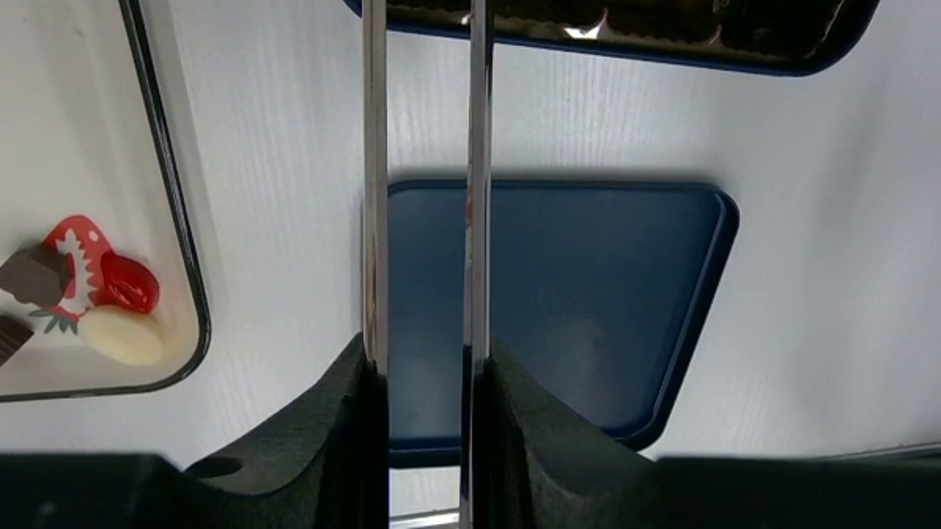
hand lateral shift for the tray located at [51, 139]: left: 15 cm
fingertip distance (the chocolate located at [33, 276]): 21 cm
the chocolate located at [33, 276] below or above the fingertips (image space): above
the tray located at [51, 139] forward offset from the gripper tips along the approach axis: 12 cm
